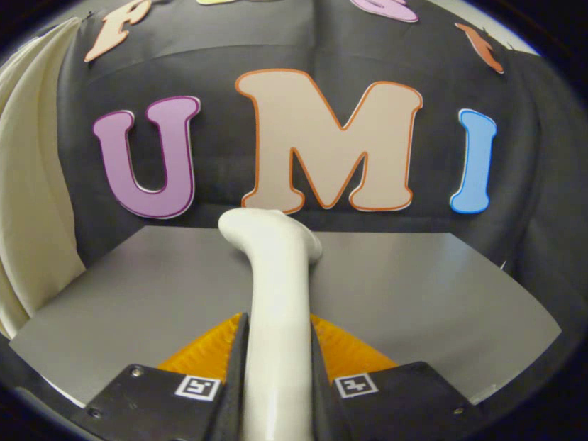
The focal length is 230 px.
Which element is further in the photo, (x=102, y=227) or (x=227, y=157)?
(x=102, y=227)

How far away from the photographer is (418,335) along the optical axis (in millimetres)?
136

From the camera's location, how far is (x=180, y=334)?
0.466 ft

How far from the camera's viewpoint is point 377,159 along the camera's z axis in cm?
43.1

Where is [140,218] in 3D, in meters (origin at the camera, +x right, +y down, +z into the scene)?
(-0.361, -0.011, 0.462)

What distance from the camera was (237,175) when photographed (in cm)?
42.7

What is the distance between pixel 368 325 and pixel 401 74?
0.528 m

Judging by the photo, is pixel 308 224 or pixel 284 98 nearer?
pixel 284 98

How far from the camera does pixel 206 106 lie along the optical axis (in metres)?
0.367

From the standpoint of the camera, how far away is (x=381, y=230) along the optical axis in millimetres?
496

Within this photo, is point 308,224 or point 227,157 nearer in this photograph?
point 227,157

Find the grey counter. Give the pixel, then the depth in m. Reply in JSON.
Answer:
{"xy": [423, 299], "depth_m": 0.179}

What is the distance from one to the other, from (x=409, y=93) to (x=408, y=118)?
0.069 m

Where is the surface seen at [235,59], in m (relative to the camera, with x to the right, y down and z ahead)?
(-0.106, -0.360, 0.332)

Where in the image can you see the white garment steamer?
(274,320)

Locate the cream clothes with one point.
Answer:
[23, 200]

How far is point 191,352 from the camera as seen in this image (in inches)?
3.64

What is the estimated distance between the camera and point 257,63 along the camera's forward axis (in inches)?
13.42

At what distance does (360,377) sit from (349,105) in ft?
1.509

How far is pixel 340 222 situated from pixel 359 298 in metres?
0.304
